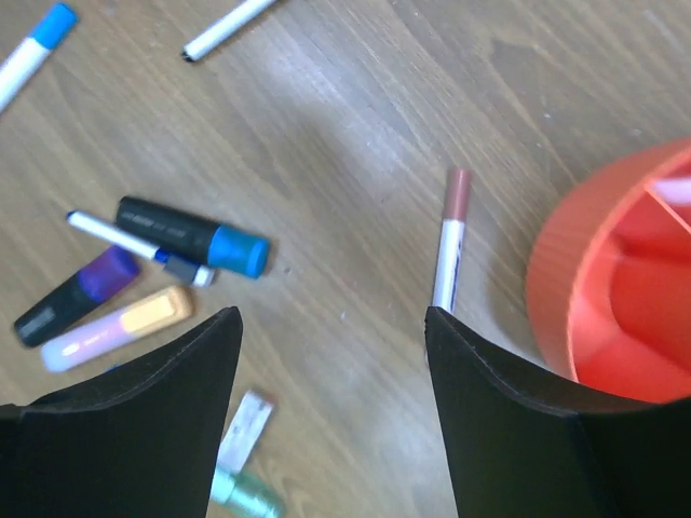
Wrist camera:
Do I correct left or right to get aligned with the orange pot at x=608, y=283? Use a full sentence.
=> For alignment with the orange pot at x=608, y=283, the direction of travel is right.
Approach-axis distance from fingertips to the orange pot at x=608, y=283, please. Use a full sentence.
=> The forward offset of the orange pot at x=608, y=283 from the gripper's fingertips along the approach axis is 6 centimetres.
